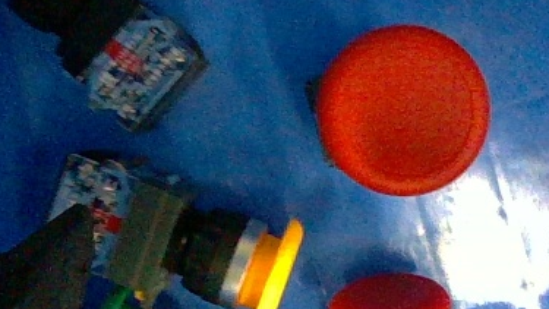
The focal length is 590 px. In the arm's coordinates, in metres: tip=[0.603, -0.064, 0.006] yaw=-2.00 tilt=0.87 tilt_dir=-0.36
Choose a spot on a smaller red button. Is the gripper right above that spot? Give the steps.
Smaller red button: at (390, 308)
Spot straight below the gripper: (319, 267)
Error right in the image ≈ 0.020 m
Error up in the image ≈ -0.013 m
Image right, in the arm's axes = (cos(yaw), sin(yaw)) = (cos(-2.00), sin(-2.00)) = (-0.416, -0.909)
Image up, in the arm's axes = (-sin(yaw), cos(yaw)) = (0.909, -0.416)
Move = error right × image right + error up × image up = 0.020 × (-0.416, -0.909) + (-0.013) × (0.909, -0.416) = (-0.020, -0.013) m
Target = tip + move = (0.603, -0.064) + (-0.020, -0.013) = (0.583, -0.077) m
Length of the move = √((-0.020)² + (-0.013)²) = 0.024 m
Lined up (within 0.02 m)? 0.024 ≥ 0.02, so no
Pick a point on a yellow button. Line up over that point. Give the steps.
Yellow button: at (271, 277)
Spot straight below the gripper: (319, 267)
Error right in the image ≈ -0.014 m
Error up in the image ≈ -0.005 m
Image right, in the arm's axes = (cos(yaw), sin(yaw)) = (cos(-2.00), sin(-2.00)) = (-0.416, -0.909)
Image up, in the arm's axes = (-sin(yaw), cos(yaw)) = (0.909, -0.416)
Move = error right × image right + error up × image up = -0.014 × (-0.416, -0.909) + (-0.005) × (0.909, -0.416) = (0.001, 0.015) m
Target = tip + move = (0.603, -0.064) + (0.001, 0.015) = (0.604, -0.049) m
Length of the move = √(0.001² + 0.015²) = 0.015 m
Lined up before the move (within 0.02 m)? 0.015 < 0.02, so yes
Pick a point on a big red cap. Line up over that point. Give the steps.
Big red cap: at (404, 110)
Spot straight below the gripper: (319, 267)
Error right in the image ≈ 0.017 m
Error up in the image ≈ 0.027 m
Image right, in the arm's axes = (cos(yaw), sin(yaw)) = (cos(-2.00), sin(-2.00)) = (-0.416, -0.909)
Image up, in the arm's axes = (-sin(yaw), cos(yaw)) = (0.909, -0.416)
Move = error right × image right + error up × image up = 0.017 × (-0.416, -0.909) + 0.027 × (0.909, -0.416) = (0.017, -0.027) m
Target = tip + move = (0.603, -0.064) + (0.017, -0.027) = (0.620, -0.091) m
Length of the move = √(0.017² + (-0.027)²) = 0.032 m
Lined up before the move (within 0.02 m)? 0.032 ≥ 0.02, so no
